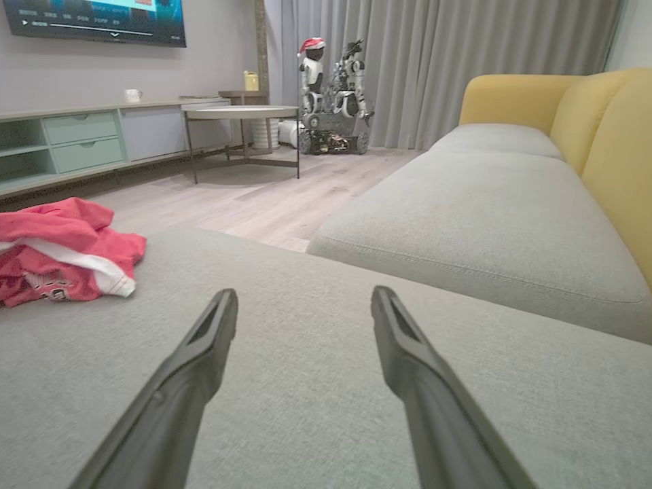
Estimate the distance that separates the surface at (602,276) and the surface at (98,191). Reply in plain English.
I get 2.51 m.
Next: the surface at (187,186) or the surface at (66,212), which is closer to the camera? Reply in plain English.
It looks like the surface at (66,212) is nearer.
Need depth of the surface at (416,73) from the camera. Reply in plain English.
3.45 m, roughly.
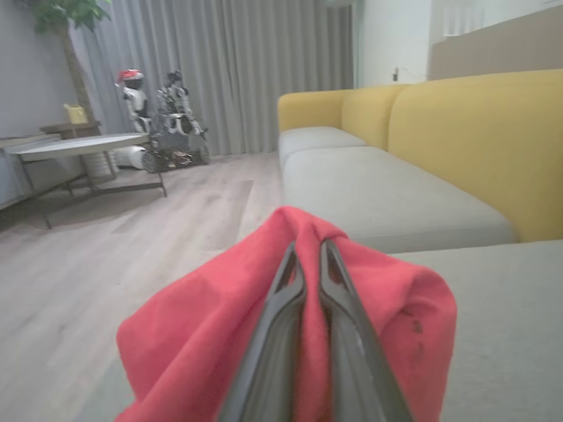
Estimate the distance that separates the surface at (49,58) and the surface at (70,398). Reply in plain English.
I get 3.26 m.
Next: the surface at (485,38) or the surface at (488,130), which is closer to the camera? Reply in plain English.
It looks like the surface at (488,130) is nearer.
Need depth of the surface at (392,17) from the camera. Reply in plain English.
2.17 m, roughly.
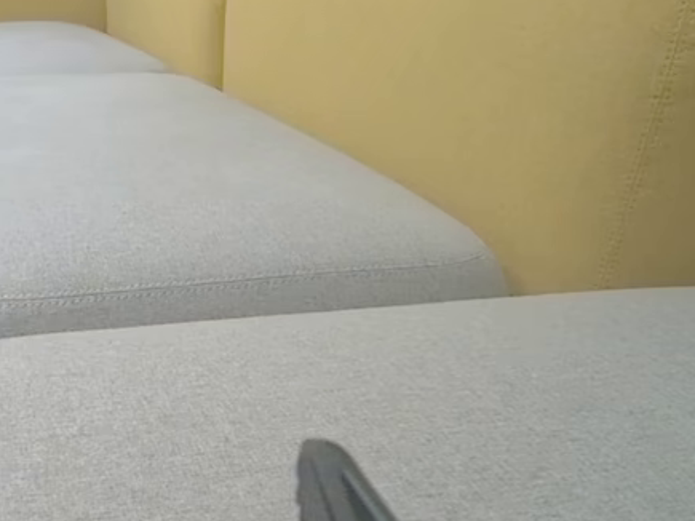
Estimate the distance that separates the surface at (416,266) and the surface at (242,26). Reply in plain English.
I get 0.98 m.
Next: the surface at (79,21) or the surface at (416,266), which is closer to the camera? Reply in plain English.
It looks like the surface at (416,266) is nearer.
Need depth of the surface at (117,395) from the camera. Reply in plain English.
0.38 m, roughly.
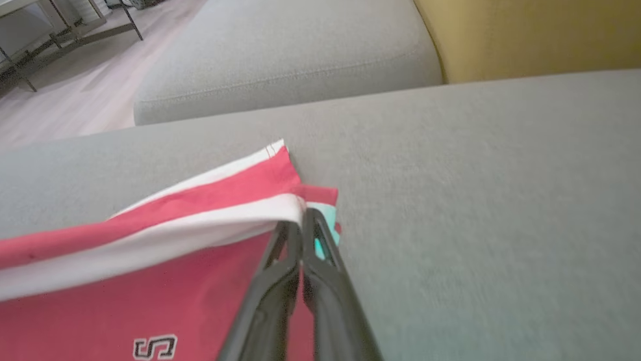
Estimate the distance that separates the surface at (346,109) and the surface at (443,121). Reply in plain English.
I get 0.10 m.
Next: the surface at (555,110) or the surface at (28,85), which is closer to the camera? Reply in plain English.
It looks like the surface at (555,110) is nearer.
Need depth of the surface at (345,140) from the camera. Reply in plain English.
0.29 m, roughly.
